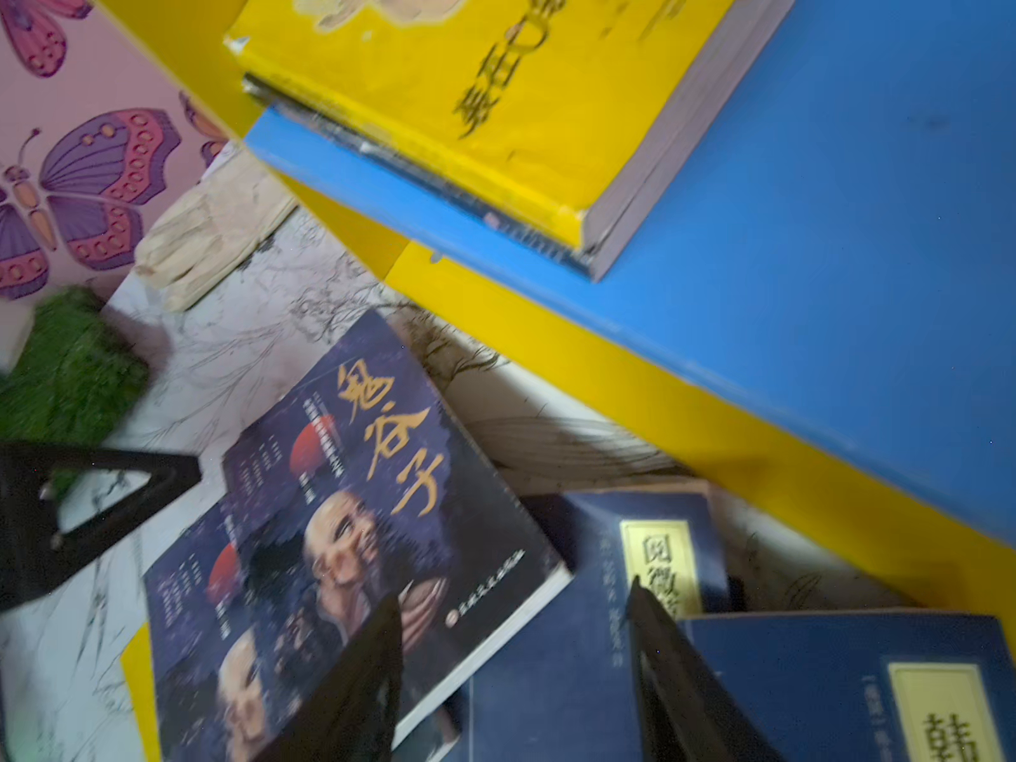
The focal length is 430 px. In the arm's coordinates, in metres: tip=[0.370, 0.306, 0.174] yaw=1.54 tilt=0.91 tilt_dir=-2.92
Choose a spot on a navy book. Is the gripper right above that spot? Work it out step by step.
Navy book: at (547, 705)
Spot straight below the gripper: (587, 589)
Gap right in the image ≈ -0.021 m
Gap up in the image ≈ -0.044 m
Image right, in the arm's axes = (cos(yaw), sin(yaw)) = (cos(1.54), sin(1.54)) = (0.031, 1.000)
Image up, in the arm's axes = (-sin(yaw), cos(yaw)) = (-1.000, 0.031)
Move = gap right * image right + gap up * image up = -0.021 * (0.031, 1.000) + (-0.044) * (-1.000, 0.031) = (0.043, -0.022) m
Goal = tip + move = (0.370, 0.306) + (0.043, -0.022) = (0.413, 0.284) m
Distance to move = sqrt(0.043^2 + (-0.022)^2) = 0.048 m
Lined up (within 0.02 m)? 0.048 >= 0.02, so no
